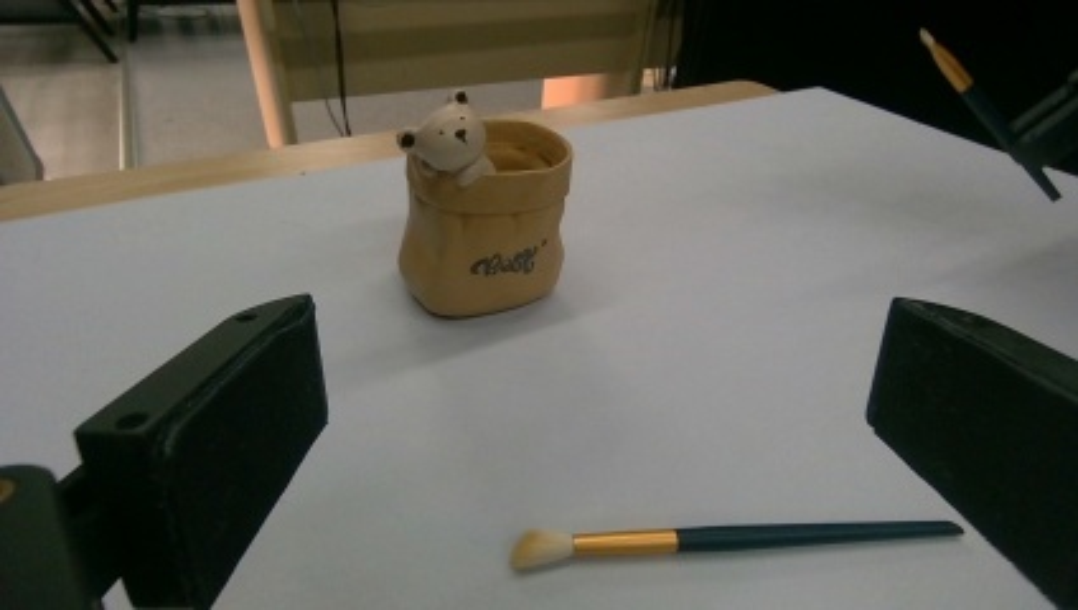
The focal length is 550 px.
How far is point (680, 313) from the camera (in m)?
0.294
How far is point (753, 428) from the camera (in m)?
0.235
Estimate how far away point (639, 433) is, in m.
0.228
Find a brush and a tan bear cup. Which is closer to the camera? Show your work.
Brush: pixel (545, 547), depth ≈ 17.9 cm
Tan bear cup: pixel (481, 257), depth ≈ 25.2 cm
Depths: 17.9 < 25.2
Closer: brush
